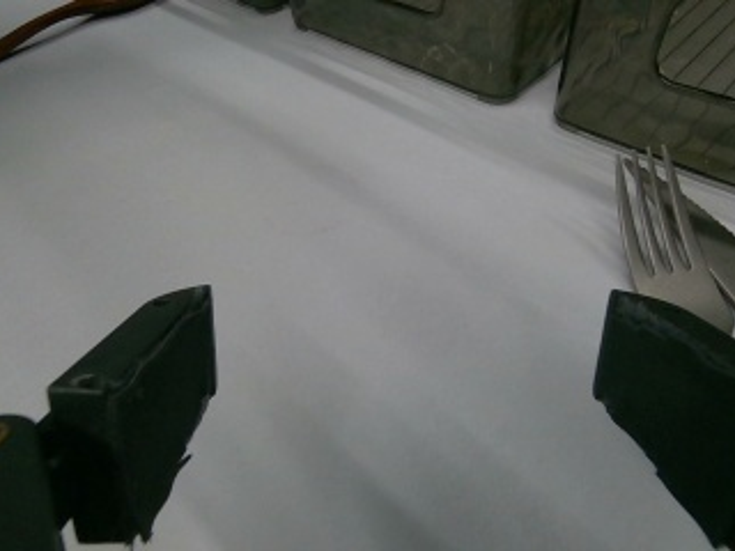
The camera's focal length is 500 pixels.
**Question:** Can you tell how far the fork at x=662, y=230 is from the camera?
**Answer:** About 168 millimetres

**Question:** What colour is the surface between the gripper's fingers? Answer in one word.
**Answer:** White

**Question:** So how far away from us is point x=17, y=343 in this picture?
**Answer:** About 168 millimetres

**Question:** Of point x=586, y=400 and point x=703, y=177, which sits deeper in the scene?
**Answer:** Point x=703, y=177

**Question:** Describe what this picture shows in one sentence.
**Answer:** Two dark gripper fingers reach over a pale surface, with a metal fork on the right, see-through bins along the top and part of a brown utensil at the top left.

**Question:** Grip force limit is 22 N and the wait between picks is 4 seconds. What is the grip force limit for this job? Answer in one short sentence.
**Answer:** The grip force limit is 22 N.

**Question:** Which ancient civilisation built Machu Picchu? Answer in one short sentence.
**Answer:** Machu Picchu was built by the Inca.

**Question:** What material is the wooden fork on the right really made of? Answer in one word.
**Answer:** Metal

